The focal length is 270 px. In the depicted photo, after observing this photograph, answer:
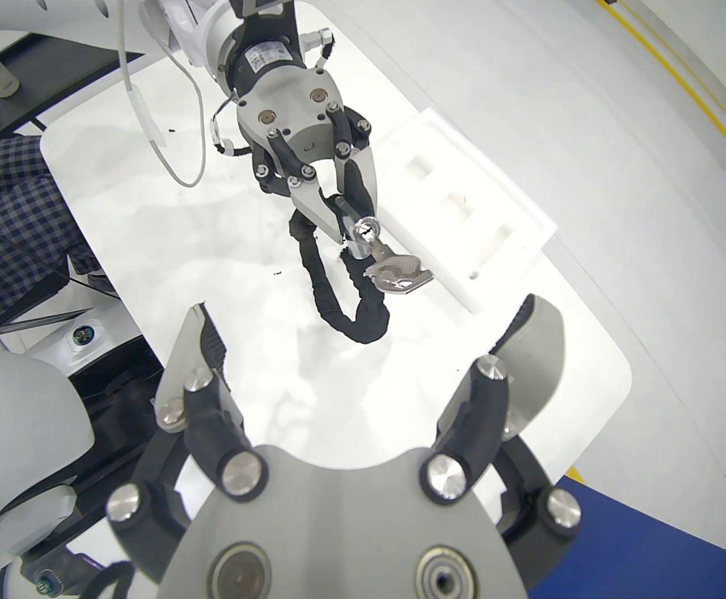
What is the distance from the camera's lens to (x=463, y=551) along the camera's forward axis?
0.05 m

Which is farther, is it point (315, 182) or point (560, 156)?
point (560, 156)

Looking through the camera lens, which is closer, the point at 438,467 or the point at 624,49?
the point at 438,467

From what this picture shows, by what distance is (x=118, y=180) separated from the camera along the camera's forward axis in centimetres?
42.4

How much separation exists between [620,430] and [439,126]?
55.24 inches

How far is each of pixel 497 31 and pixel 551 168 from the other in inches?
34.68

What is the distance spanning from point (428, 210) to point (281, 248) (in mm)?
245

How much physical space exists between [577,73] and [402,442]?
2.12m

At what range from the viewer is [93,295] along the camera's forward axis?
0.79 m

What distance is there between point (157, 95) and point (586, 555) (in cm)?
99.4

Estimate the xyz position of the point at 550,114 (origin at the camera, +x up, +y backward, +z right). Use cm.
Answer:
(88.9, -131.1, 99.2)

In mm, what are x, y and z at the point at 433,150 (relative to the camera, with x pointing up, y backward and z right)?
(237, -457, 131)

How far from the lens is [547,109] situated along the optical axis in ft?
4.32

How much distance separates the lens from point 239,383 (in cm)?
39.0

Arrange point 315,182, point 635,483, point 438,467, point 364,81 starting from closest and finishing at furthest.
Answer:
point 438,467, point 315,182, point 364,81, point 635,483

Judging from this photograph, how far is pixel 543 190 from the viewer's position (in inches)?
47.79

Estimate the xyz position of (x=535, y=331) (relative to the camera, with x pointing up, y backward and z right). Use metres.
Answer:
(-0.014, -0.083, 0.056)

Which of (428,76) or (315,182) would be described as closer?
(315,182)

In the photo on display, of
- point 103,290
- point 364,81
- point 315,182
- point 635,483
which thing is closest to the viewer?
point 315,182

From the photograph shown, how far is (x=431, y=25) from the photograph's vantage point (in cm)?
135.1

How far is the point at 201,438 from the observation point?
6.7 cm

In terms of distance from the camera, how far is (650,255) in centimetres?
120.2

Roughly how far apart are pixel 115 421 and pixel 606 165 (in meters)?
2.19
